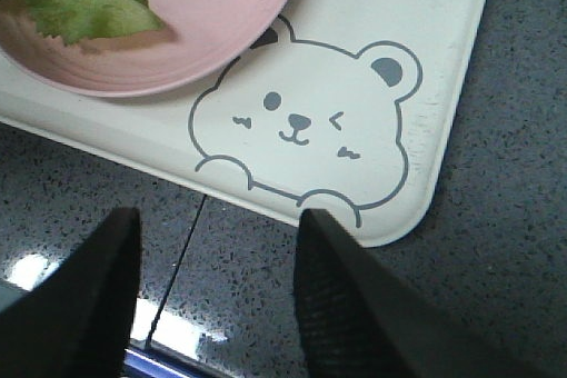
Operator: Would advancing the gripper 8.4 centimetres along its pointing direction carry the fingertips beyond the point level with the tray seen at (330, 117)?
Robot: no
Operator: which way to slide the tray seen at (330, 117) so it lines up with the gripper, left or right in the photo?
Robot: left
